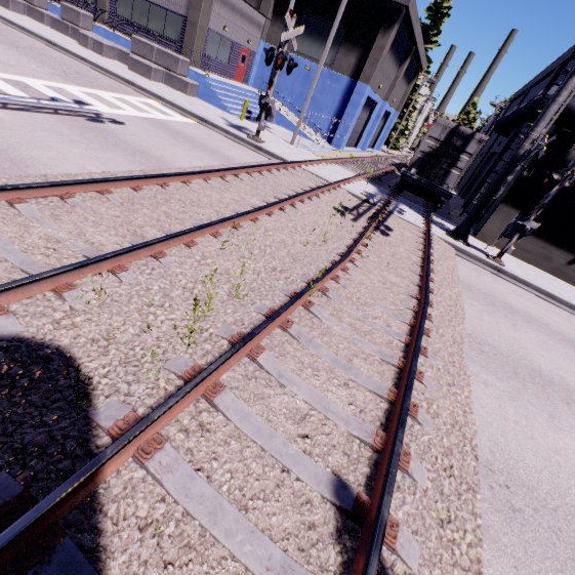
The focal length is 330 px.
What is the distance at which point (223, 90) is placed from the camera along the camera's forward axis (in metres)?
21.7

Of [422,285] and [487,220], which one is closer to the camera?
[422,285]

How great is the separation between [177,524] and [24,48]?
21.6 metres

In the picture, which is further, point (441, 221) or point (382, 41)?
point (382, 41)

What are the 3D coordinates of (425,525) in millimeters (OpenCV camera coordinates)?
(1361, 2348, 3294)

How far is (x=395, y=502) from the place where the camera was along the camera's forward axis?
331 cm

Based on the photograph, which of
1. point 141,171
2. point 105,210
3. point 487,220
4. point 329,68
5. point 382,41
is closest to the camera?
point 105,210

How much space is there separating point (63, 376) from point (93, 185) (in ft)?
14.1

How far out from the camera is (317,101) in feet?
90.6

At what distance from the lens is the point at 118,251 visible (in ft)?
14.8

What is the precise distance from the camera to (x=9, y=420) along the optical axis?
263cm

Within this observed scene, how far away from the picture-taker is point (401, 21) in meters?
23.9

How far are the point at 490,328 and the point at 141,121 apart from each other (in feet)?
44.5

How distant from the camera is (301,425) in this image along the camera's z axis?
3664 mm

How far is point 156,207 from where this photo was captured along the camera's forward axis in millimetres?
6613

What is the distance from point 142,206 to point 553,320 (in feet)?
42.4

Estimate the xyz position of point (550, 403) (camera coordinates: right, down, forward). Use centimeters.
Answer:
(511, 225, 652)

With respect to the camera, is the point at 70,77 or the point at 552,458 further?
the point at 70,77

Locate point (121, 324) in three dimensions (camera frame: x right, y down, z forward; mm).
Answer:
(-1990, 440, 3875)

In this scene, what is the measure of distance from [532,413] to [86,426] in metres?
6.94

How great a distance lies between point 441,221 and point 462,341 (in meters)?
11.5

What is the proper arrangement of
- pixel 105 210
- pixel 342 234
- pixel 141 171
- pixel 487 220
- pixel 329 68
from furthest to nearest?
1. pixel 329 68
2. pixel 487 220
3. pixel 342 234
4. pixel 141 171
5. pixel 105 210

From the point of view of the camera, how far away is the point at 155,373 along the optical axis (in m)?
3.41
